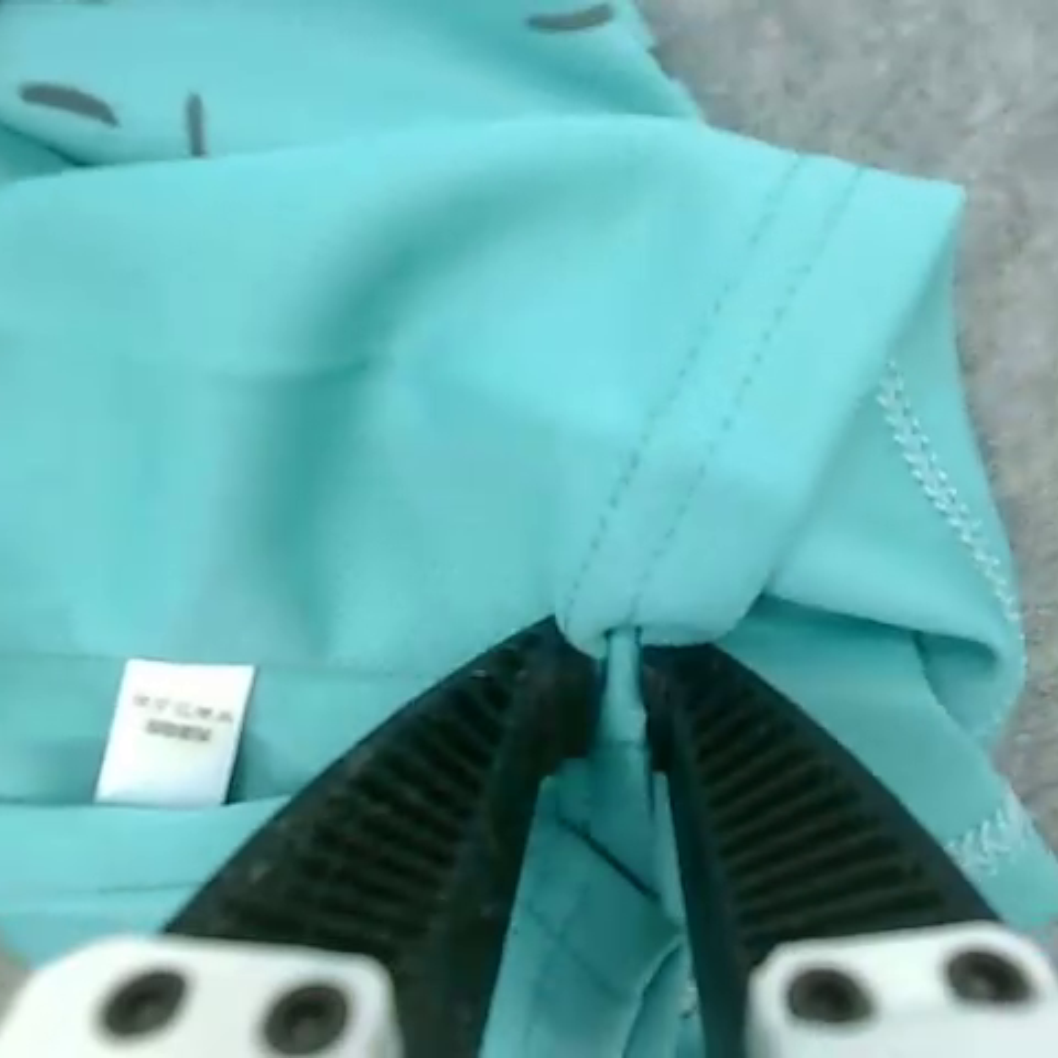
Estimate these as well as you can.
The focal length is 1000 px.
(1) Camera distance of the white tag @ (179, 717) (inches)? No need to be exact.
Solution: 6 inches
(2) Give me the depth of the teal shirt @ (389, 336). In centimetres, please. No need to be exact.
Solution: 13 centimetres
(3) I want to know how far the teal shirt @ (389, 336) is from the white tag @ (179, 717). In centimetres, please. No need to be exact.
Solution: 6 centimetres
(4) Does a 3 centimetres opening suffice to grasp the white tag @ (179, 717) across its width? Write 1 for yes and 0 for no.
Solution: 1
